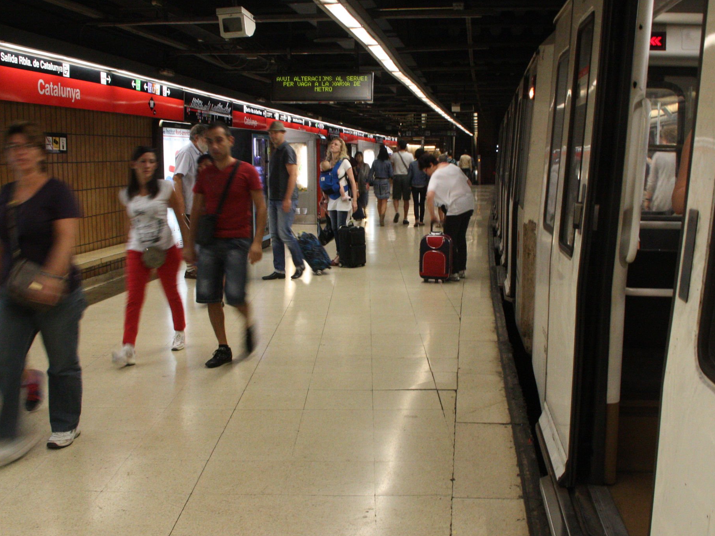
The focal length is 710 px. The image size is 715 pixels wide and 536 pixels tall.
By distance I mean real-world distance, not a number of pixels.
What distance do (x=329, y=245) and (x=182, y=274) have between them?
3.55m

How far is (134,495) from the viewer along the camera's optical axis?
3271 millimetres

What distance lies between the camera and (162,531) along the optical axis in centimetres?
296

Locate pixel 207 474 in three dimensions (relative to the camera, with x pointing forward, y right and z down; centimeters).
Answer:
(347, -73, 101)

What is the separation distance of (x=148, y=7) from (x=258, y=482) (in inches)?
306

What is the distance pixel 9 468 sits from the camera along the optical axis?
139 inches

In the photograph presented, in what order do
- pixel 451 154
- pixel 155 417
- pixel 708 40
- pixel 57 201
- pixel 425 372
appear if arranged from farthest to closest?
pixel 451 154 > pixel 425 372 > pixel 155 417 > pixel 57 201 > pixel 708 40

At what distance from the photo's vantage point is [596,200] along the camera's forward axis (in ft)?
8.98

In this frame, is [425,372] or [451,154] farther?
[451,154]

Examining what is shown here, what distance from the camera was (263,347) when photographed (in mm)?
5679

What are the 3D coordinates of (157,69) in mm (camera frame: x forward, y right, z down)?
(11520, -3225, -3205)

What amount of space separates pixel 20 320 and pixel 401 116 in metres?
36.5

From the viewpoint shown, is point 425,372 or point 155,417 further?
point 425,372

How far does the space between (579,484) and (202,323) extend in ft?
13.8

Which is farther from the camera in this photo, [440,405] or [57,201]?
[440,405]

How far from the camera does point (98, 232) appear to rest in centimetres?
1002

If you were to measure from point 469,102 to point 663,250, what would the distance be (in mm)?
23147

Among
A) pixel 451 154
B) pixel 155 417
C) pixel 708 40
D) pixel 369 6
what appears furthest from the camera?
pixel 451 154

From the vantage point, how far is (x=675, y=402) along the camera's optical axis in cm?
162

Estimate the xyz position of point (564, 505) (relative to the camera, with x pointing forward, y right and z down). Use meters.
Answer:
(2.90, 0.84, 0.96)

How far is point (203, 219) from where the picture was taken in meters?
4.87

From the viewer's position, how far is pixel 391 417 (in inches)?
165

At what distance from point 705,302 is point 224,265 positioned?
3878 millimetres
